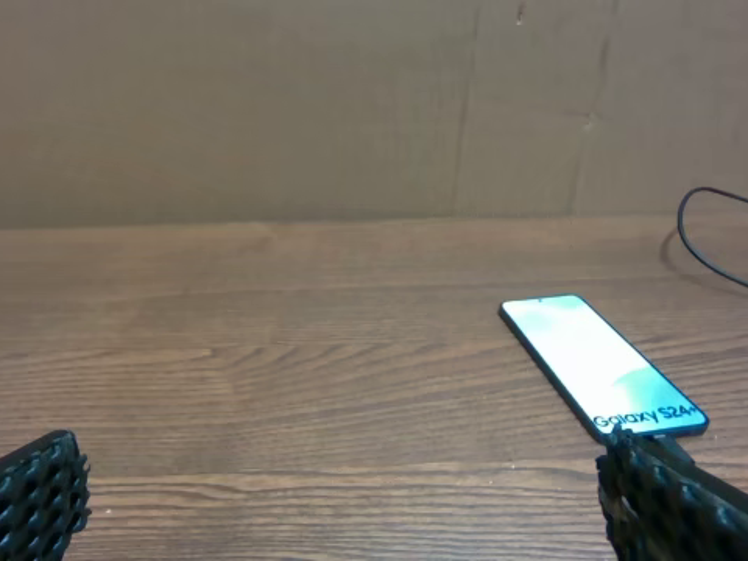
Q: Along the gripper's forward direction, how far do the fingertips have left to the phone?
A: roughly 211 mm
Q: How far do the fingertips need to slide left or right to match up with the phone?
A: right 195 mm
